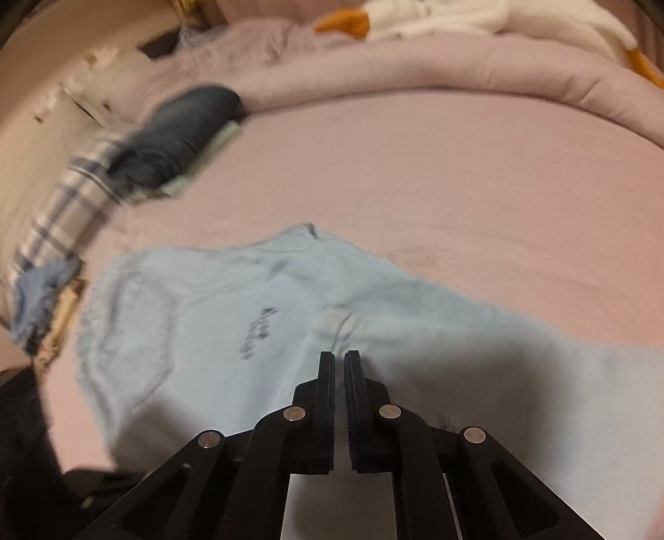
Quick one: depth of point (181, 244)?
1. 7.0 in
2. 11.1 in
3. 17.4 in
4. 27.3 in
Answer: 2
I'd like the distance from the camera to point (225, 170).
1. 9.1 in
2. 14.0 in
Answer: 2
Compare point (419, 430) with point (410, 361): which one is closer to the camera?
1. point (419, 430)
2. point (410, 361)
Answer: 1
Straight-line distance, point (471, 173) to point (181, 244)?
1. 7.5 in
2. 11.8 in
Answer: 2
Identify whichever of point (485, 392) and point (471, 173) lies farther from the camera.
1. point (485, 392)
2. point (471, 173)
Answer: 2
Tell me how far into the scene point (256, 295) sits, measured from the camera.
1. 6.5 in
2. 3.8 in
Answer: 1
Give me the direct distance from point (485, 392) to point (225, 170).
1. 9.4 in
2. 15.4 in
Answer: 2
